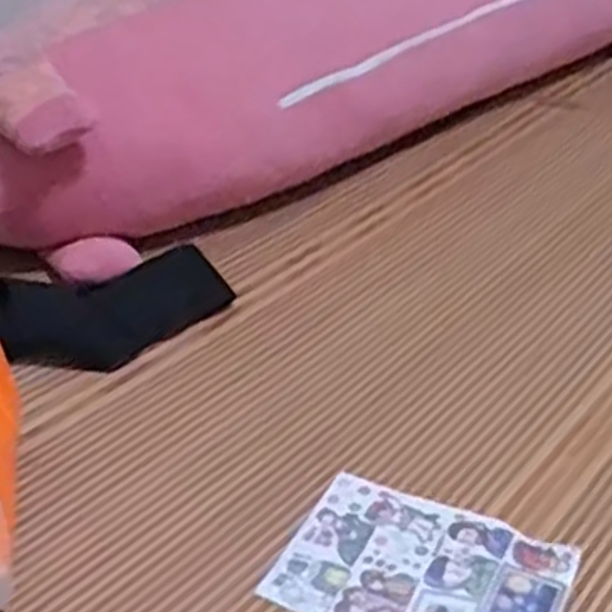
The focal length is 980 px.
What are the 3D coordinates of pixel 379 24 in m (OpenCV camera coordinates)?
(0.063, -0.240, 0.856)

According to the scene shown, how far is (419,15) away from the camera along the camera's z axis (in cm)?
87.6

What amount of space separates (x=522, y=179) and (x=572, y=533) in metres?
0.438

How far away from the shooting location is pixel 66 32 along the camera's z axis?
2.379 feet

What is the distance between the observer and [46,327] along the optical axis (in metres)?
0.659

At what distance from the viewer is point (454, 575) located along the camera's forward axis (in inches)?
18.70

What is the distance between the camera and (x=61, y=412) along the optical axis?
584mm

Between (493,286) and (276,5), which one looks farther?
(276,5)

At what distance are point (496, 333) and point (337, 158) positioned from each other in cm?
22.7

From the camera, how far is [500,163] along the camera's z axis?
90.4cm

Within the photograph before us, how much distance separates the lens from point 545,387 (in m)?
0.639

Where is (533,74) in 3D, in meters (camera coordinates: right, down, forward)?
(0.238, -0.240, 1.040)

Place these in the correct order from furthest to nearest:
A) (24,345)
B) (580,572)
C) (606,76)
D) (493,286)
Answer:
(606,76)
(493,286)
(24,345)
(580,572)

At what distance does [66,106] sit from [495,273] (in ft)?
1.098

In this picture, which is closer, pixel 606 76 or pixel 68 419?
pixel 68 419

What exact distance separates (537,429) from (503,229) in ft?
0.811

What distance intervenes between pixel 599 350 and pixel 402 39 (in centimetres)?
34.1

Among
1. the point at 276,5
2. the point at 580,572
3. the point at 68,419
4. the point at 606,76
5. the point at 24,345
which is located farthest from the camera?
the point at 606,76

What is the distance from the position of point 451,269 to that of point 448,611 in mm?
350

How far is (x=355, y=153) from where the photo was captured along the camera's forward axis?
851mm

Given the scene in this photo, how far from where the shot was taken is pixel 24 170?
2.173 ft

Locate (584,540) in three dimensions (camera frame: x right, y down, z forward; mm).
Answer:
(147, 124, 506)

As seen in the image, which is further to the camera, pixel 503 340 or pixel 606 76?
pixel 606 76
